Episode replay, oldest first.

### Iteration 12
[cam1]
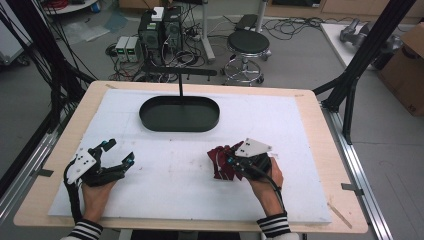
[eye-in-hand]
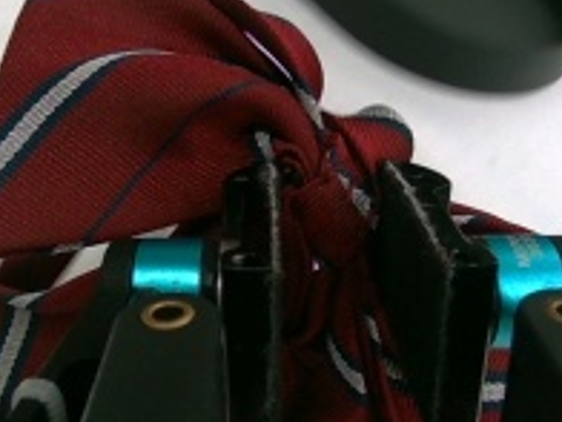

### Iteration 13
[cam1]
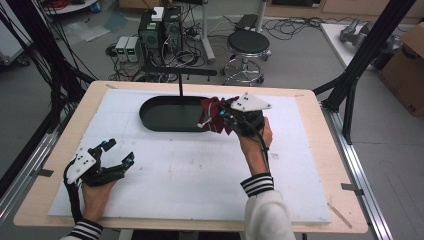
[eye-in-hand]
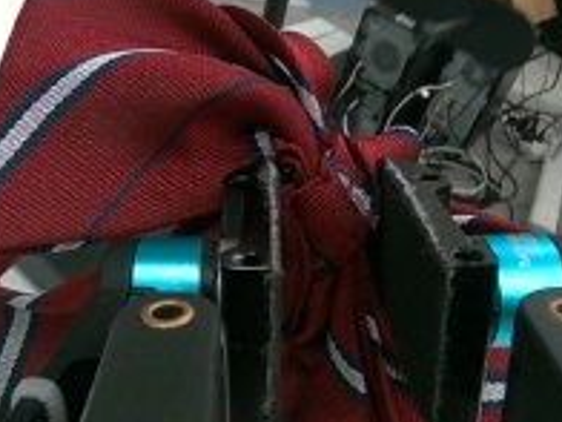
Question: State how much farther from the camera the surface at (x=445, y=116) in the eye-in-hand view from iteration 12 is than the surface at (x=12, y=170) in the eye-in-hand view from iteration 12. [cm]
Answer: Something like 16.4 centimeters.

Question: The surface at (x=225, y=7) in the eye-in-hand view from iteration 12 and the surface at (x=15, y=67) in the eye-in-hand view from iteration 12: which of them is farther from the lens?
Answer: It's the surface at (x=225, y=7) in the eye-in-hand view from iteration 12.

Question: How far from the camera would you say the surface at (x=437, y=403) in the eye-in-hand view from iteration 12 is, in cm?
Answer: Around 8.4 centimeters.

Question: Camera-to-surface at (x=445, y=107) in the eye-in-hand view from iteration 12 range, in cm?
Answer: Around 26.9 centimeters.

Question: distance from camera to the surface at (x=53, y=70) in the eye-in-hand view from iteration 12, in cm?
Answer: Somewhere near 10.4 centimeters.

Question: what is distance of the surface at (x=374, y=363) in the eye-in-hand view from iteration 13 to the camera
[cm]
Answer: Close to 10.7 centimeters.

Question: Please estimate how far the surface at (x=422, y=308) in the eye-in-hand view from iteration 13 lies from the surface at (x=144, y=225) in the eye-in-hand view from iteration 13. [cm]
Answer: It's about 4.7 centimeters.

